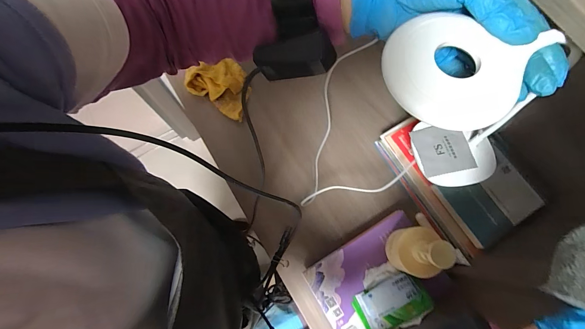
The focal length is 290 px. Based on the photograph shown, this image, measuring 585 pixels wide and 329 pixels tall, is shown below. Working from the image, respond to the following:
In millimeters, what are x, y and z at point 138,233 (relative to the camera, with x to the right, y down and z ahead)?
(-143, 64, 267)

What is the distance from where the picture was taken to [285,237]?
0.467m

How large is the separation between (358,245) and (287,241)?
6.39 inches

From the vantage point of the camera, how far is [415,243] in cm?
46.6

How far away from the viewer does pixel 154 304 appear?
0.797ft

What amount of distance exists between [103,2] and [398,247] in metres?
0.489

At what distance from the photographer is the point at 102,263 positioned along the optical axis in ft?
0.707

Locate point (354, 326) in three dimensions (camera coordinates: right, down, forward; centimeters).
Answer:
(11.1, 28.9, 51.2)

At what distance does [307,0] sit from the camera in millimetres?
237

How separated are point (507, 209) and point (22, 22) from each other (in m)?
0.712

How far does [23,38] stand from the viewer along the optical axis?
18.5cm

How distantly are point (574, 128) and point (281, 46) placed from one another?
573 mm

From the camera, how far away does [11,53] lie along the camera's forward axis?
17.9cm

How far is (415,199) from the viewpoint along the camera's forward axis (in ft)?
1.999

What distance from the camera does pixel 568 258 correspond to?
0.649 feet

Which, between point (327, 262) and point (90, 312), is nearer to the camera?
point (90, 312)

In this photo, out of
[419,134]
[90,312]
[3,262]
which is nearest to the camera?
[3,262]

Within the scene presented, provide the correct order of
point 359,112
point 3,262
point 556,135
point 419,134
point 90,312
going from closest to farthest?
1. point 3,262
2. point 90,312
3. point 419,134
4. point 556,135
5. point 359,112

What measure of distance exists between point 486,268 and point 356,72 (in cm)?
50.6

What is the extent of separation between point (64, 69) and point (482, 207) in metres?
0.649

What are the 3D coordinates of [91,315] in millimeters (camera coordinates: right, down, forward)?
(-129, 97, 185)

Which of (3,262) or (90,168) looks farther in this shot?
(90,168)

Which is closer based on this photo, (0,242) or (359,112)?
(0,242)
